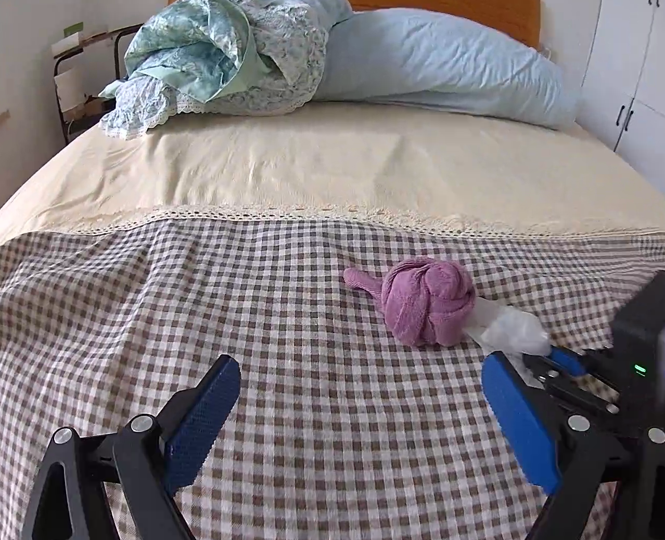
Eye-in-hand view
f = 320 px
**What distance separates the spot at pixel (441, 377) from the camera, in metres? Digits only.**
0.228

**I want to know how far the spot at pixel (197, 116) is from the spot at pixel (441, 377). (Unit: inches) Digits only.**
28.1

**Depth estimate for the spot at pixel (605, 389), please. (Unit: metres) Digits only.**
0.197

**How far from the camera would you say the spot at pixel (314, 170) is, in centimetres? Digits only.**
45.3

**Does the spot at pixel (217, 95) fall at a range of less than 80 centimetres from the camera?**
Yes.

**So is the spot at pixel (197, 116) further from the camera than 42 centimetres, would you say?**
Yes.

